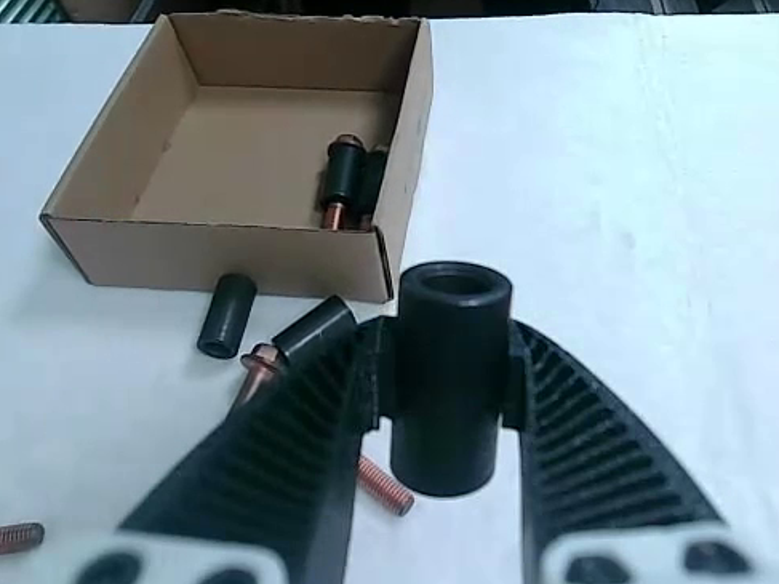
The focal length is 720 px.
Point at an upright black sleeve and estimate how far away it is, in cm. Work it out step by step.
Location: (451, 410)
Endpoints: (441, 261), (455, 496)
Apparent size = √((455 - 441)² + (496 - 261)²) = 235 px
Physical size ≈ 4.6 cm
Depth = focal length · physical size / apparent size = 720 · 4.6 / 235 = 14.1 cm
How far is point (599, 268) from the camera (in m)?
0.340
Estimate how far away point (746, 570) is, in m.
0.078
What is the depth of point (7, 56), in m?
0.464
